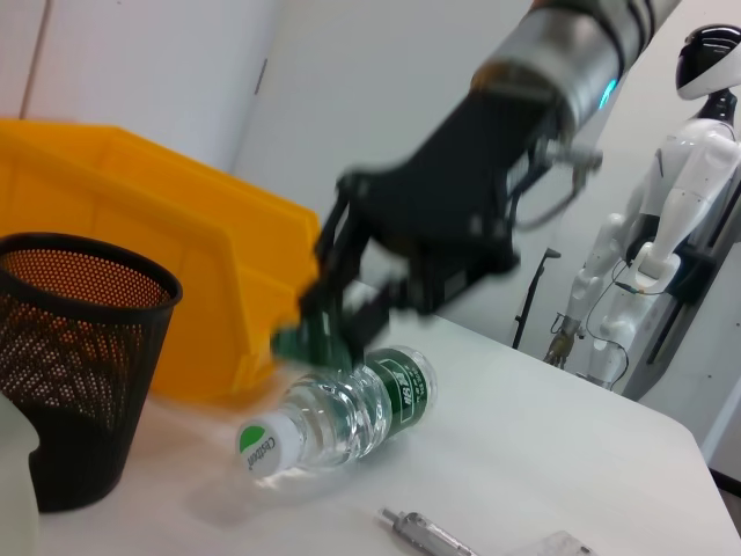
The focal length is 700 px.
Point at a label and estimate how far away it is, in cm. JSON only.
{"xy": [405, 382], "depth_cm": 45.5}
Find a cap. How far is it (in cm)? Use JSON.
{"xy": [269, 440], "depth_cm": 36.5}
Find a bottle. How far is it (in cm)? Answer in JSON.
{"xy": [332, 417], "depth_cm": 39.7}
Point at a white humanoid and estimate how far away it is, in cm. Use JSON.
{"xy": [696, 161], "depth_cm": 174.4}
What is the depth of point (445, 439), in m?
0.526
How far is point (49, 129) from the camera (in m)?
0.488
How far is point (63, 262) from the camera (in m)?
0.350
